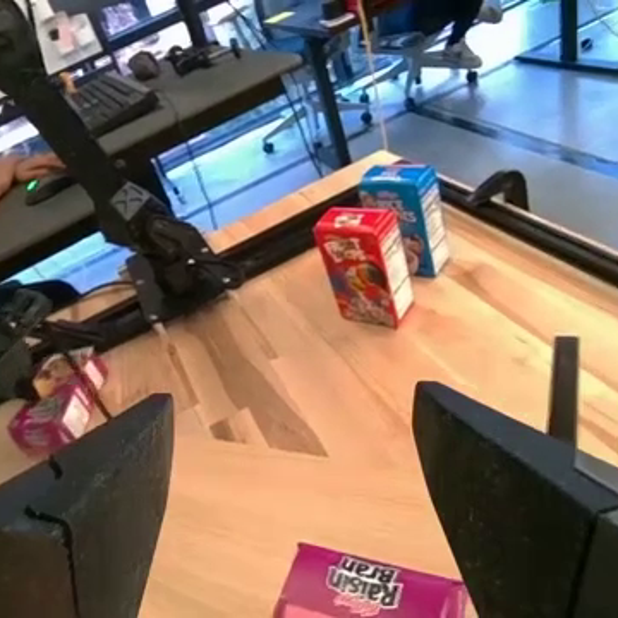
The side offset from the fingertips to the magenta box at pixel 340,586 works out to 29 mm right.
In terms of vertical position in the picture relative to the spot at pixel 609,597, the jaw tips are further up.
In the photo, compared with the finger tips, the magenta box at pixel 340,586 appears lower.
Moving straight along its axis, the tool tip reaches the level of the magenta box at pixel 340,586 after 75 mm.
